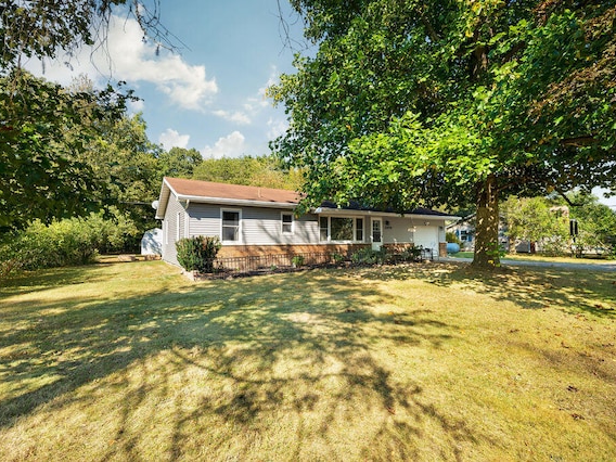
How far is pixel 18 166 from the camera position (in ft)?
7.75

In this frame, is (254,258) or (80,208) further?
(254,258)

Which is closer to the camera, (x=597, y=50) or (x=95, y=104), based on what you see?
(x=95, y=104)

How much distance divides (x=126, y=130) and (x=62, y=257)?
60.4 ft

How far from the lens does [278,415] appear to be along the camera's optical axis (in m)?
2.73

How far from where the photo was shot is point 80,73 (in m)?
2.83

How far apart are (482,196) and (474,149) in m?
4.94

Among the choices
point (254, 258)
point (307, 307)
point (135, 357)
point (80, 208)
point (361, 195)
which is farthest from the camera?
point (254, 258)

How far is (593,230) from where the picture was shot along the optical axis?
773 inches

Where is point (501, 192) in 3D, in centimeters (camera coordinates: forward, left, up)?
(1232, -861, 171)

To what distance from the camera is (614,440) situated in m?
2.35

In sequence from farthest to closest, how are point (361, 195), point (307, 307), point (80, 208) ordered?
point (361, 195) → point (307, 307) → point (80, 208)

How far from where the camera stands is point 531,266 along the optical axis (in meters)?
14.4

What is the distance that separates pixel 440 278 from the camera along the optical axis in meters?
10.5

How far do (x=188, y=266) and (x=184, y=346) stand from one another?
7674 mm

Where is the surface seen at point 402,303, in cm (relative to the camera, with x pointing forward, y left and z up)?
(695, -238, -181)

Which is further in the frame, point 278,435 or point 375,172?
point 375,172

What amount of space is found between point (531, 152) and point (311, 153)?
648cm

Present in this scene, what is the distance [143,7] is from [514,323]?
7.15 meters

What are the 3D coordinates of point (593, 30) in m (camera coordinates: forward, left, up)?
(4.11, -4.25, 2.97)

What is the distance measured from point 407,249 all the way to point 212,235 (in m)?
11.8

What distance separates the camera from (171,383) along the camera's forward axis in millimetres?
3358

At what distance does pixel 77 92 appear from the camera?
10.8 ft
